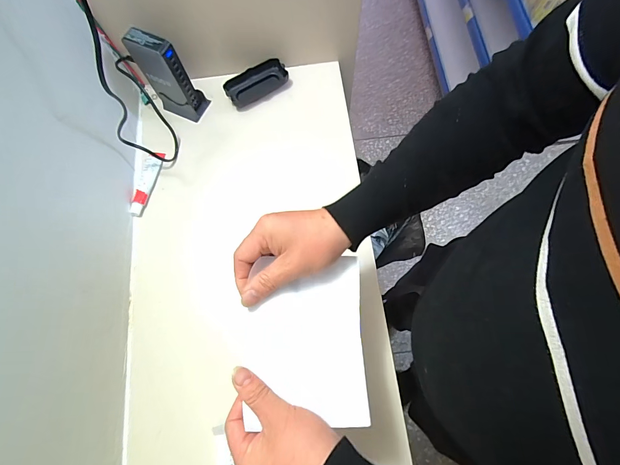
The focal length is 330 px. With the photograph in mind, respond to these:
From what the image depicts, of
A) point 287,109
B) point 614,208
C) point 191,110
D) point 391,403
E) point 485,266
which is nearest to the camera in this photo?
point 614,208

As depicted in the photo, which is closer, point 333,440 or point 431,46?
point 333,440

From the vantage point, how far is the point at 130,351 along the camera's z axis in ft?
1.54

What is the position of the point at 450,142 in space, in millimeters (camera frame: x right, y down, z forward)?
(131, -84, 312)

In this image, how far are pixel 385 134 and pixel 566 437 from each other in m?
1.51

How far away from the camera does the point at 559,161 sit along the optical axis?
0.27 m

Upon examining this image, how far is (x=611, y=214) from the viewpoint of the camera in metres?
0.17

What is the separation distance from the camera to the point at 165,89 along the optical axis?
1.813ft

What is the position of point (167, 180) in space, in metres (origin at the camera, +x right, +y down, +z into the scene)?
(-0.237, -0.087, 0.555)

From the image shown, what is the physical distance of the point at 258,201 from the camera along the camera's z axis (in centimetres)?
62.8

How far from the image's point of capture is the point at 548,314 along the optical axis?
19.8cm

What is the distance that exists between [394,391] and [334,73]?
1.819ft

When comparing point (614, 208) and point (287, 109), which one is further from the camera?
point (287, 109)

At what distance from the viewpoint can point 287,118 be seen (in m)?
0.64

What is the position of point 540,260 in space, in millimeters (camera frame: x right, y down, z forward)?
(146, 18, 210)

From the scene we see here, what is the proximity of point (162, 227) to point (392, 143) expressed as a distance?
1.26m

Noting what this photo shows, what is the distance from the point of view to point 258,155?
63.0cm

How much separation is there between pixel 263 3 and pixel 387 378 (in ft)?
1.97

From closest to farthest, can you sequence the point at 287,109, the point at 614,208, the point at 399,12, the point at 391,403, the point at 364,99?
the point at 614,208 < the point at 391,403 < the point at 287,109 < the point at 364,99 < the point at 399,12

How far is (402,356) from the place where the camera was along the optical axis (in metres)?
1.23

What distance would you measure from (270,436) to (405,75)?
5.841 feet

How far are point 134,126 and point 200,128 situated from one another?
0.368ft

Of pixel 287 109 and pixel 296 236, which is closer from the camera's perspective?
pixel 296 236
